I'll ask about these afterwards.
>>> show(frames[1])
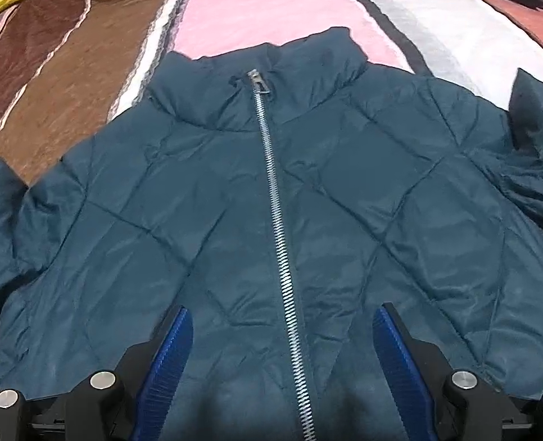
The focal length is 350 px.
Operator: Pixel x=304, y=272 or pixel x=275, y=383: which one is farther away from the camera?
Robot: pixel x=304, y=272
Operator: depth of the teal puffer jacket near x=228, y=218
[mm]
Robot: 262
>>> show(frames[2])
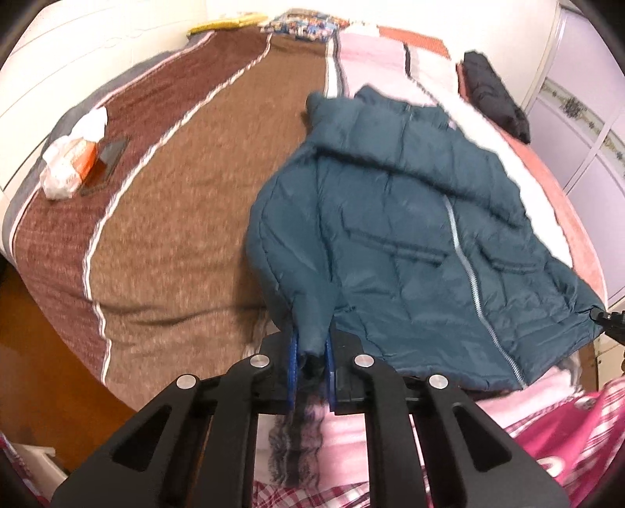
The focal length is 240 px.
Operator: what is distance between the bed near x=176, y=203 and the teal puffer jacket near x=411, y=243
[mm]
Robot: 288
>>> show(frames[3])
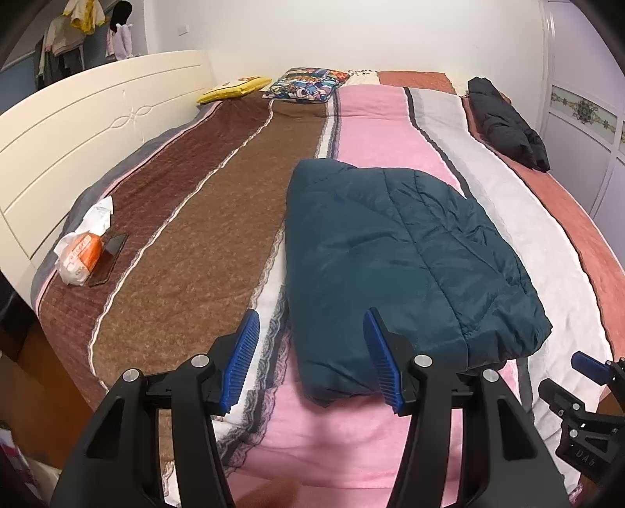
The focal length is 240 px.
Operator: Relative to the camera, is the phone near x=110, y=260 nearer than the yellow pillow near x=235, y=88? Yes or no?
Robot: yes
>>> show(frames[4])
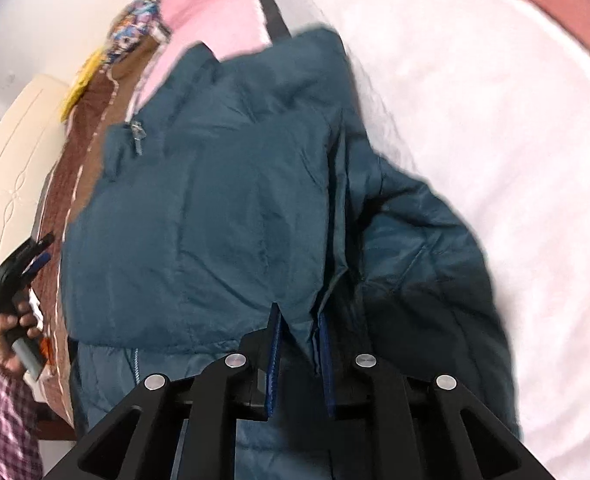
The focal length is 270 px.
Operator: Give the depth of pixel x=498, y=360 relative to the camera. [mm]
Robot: 90
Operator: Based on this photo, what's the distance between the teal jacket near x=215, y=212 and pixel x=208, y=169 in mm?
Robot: 31
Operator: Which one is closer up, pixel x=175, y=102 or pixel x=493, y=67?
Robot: pixel x=493, y=67
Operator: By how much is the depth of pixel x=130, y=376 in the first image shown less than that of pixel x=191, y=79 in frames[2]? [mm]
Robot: 436
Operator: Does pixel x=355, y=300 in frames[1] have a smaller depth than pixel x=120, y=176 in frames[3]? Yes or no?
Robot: yes
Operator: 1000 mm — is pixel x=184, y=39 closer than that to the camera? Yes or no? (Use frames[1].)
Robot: yes
